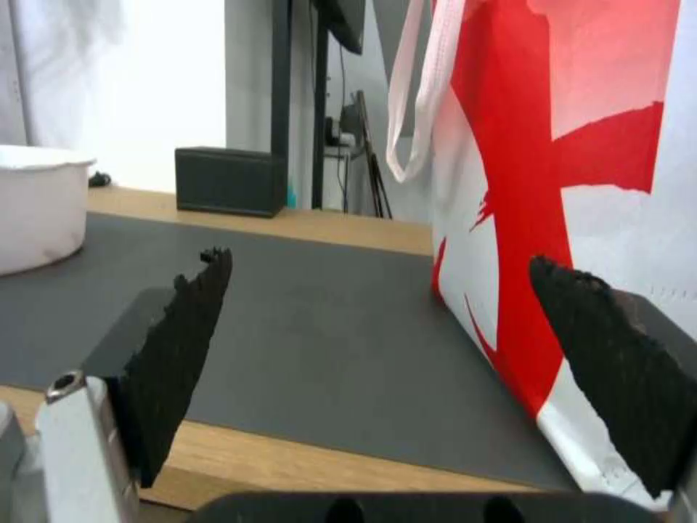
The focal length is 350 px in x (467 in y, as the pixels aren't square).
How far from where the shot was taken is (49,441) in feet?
0.205

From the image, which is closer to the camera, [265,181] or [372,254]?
[372,254]

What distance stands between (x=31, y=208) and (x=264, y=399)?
0.333 m

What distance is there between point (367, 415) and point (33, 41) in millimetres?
1112

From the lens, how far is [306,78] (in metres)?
1.511

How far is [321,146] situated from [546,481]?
1377mm

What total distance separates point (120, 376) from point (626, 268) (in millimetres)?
220

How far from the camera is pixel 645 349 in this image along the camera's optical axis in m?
0.079

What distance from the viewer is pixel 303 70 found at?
4.788 ft

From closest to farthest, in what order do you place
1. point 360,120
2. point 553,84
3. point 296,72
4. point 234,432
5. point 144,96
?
1. point 553,84
2. point 234,432
3. point 144,96
4. point 296,72
5. point 360,120

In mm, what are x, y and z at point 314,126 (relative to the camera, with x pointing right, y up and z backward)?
(-167, 465, -1608)

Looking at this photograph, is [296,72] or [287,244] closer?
[287,244]

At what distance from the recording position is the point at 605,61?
0.181 m

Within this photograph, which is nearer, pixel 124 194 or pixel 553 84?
pixel 553 84

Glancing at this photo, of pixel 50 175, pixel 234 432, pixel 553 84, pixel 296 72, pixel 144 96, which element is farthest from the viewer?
pixel 296 72

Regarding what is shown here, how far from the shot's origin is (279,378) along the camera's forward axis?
31.0cm

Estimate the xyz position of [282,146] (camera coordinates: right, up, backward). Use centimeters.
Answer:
(-18.9, 24.2, -98.1)

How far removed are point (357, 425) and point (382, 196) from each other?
2.708 metres

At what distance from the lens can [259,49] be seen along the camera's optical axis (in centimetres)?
100.4

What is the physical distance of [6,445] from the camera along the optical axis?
0.207 feet

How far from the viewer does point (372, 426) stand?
10.70 inches

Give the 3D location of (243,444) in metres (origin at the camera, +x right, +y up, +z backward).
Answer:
(-0.076, -0.097, -0.249)

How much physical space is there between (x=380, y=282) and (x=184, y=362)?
1.354 ft
